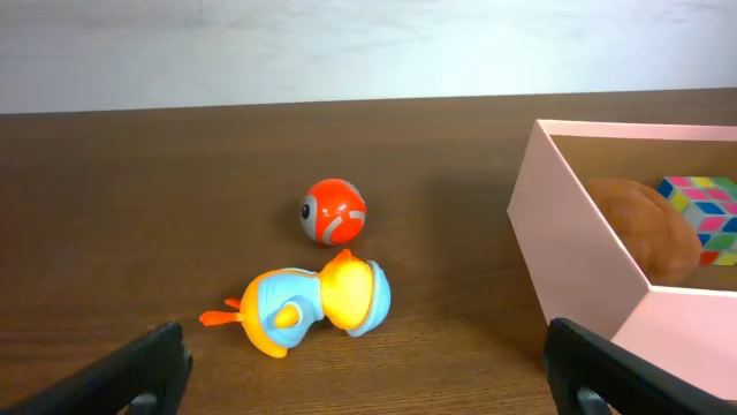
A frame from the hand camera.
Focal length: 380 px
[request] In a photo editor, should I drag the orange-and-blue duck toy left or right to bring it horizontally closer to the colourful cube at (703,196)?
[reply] Right
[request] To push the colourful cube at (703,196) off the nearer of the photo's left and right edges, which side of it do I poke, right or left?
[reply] Left
